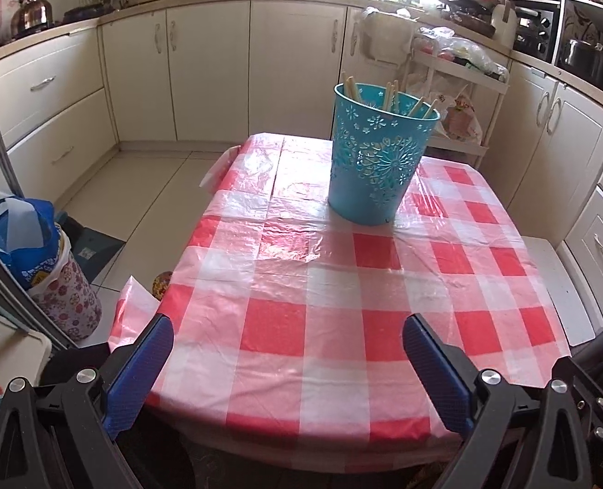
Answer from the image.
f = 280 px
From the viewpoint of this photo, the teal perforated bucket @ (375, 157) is 0.30m away.
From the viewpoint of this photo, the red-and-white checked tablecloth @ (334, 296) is 0.29m away.
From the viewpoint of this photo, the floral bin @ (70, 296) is 0.51m away.
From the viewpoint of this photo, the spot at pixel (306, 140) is 0.54m away.
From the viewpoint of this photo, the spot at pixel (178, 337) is 0.23m away.
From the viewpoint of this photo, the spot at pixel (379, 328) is 0.26m away.
